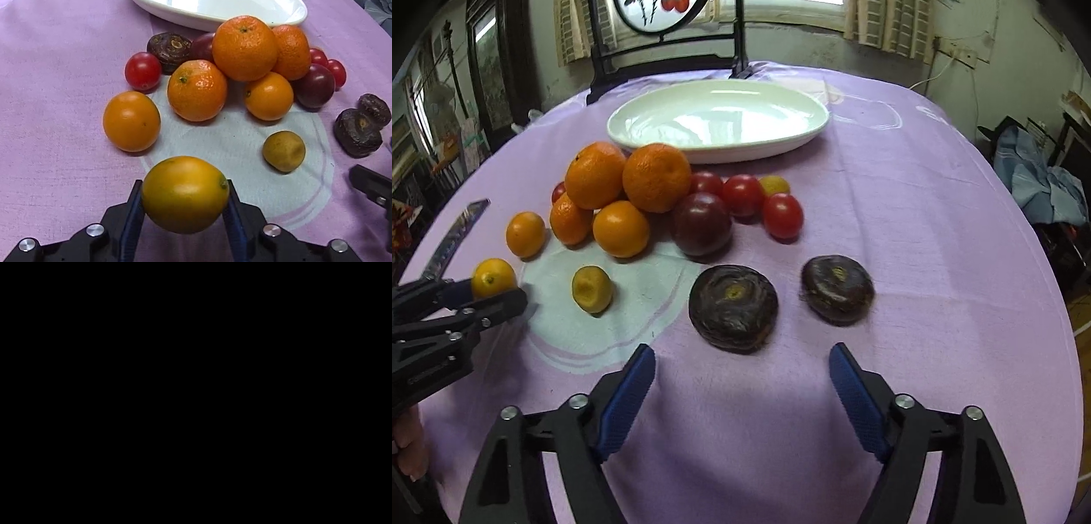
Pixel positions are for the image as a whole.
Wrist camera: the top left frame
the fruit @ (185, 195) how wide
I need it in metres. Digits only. 0.037
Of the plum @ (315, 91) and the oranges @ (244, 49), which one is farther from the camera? plum
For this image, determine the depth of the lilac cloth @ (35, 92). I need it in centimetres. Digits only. 17.7
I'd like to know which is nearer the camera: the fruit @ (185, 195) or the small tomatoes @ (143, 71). fruit
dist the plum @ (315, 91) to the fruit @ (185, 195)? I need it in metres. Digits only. 0.143
